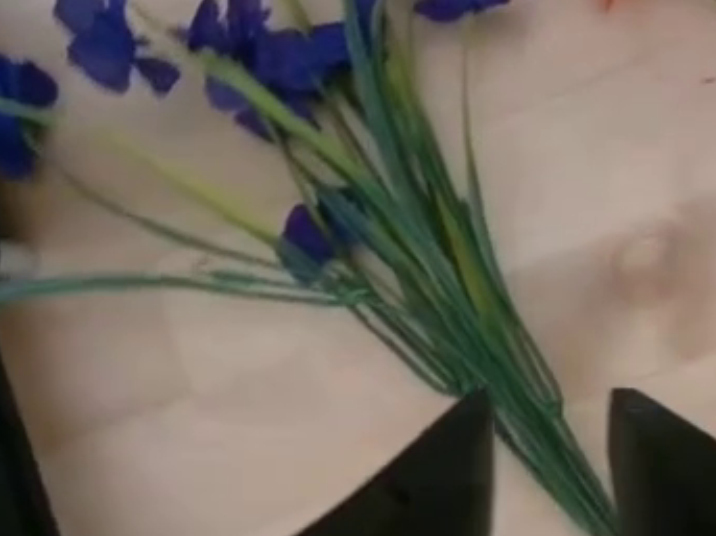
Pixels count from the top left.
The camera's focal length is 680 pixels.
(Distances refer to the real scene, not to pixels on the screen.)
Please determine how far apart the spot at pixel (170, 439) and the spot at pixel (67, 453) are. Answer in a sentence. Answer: The actual distance between the spot at pixel (170, 439) and the spot at pixel (67, 453) is close to 3.4 cm.
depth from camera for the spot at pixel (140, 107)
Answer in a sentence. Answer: From the lens, the spot at pixel (140, 107) is about 23.9 cm away.
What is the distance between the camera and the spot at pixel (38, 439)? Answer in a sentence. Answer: The spot at pixel (38, 439) appears at a camera distance of 23.4 cm.
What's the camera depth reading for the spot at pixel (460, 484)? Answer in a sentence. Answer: The spot at pixel (460, 484) is at a depth of 7.2 cm.
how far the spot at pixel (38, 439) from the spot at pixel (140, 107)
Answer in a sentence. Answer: The real-world distance between the spot at pixel (38, 439) and the spot at pixel (140, 107) is approximately 11.3 cm.
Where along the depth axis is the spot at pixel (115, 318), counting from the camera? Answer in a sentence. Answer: The photo places the spot at pixel (115, 318) at a depth of 23.3 cm.
